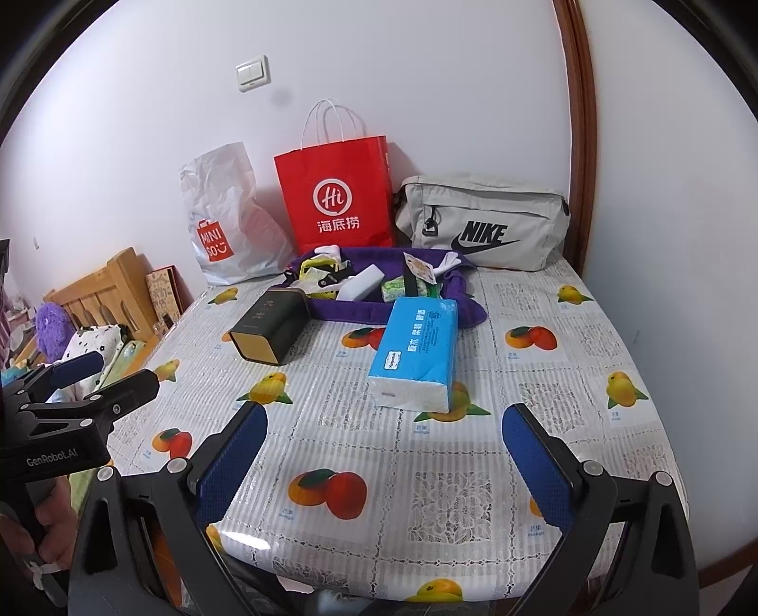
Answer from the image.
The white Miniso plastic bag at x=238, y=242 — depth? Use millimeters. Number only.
559
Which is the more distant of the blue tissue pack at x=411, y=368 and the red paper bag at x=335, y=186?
red paper bag
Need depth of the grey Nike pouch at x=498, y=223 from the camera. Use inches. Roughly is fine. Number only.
20
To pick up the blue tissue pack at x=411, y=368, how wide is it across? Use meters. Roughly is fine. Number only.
0.09
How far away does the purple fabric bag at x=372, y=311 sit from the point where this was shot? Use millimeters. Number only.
456
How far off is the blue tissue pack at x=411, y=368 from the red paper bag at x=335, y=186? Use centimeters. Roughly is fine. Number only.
44
